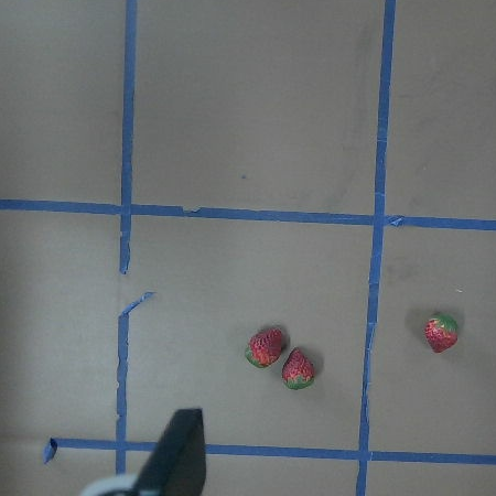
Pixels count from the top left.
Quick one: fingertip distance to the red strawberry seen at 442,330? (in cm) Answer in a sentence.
The Euclidean distance from the gripper fingertips to the red strawberry seen at 442,330 is 33.8 centimetres.
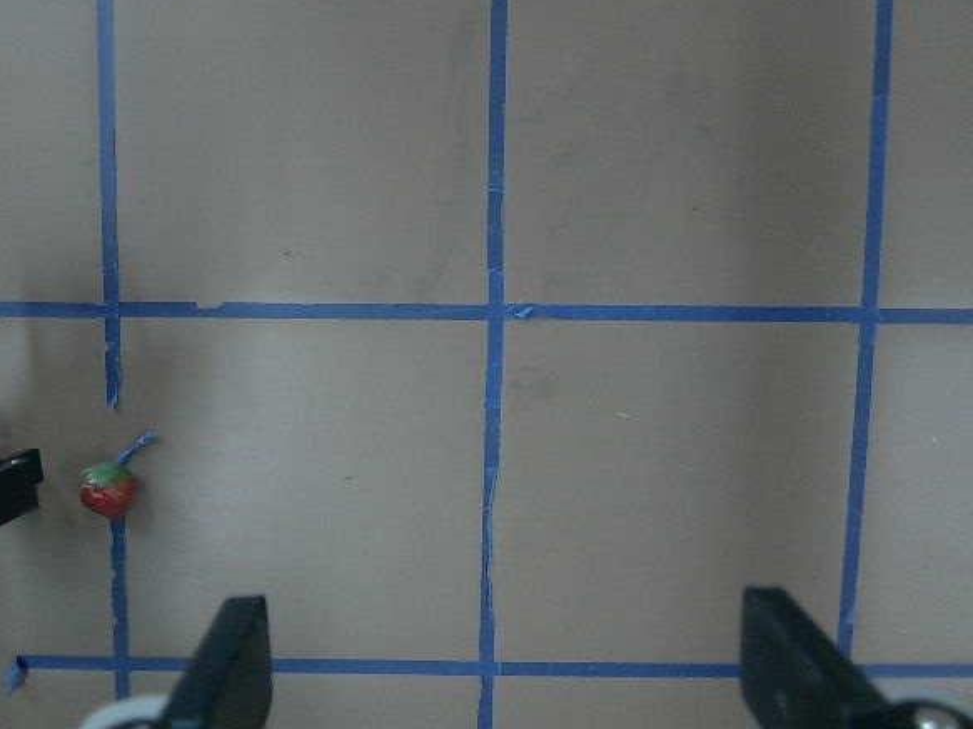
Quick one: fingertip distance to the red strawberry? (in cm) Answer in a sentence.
The Euclidean distance from the gripper fingertips to the red strawberry is 38.6 centimetres.
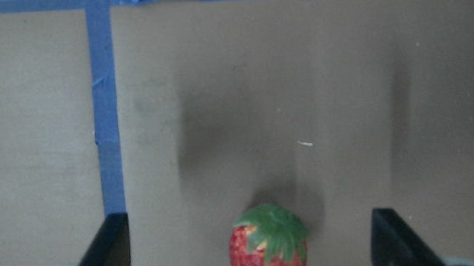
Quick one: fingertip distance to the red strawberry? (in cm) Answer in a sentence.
The Euclidean distance from the gripper fingertips to the red strawberry is 2.6 centimetres.
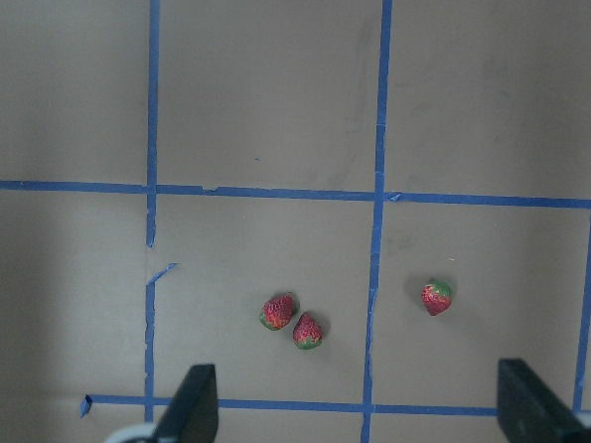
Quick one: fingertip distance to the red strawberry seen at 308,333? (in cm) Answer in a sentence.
The Euclidean distance from the gripper fingertips to the red strawberry seen at 308,333 is 33.3 centimetres.
